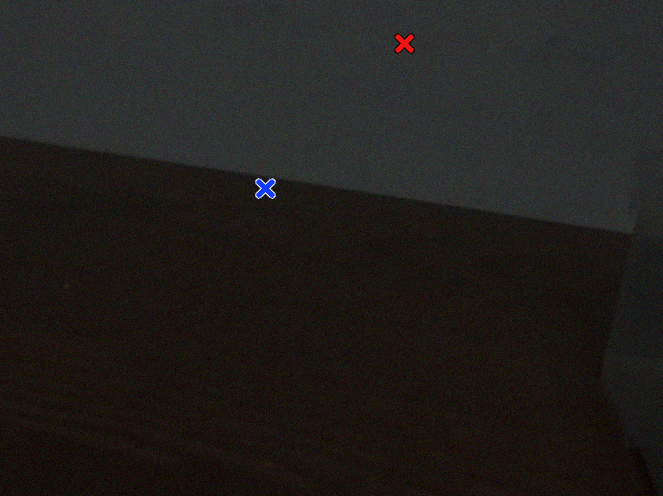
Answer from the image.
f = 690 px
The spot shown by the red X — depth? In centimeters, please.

Depth: 56.6 cm.

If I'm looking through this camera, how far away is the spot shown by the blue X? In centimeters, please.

61.9 cm from the camera.

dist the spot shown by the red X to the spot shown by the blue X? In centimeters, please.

17.0 cm

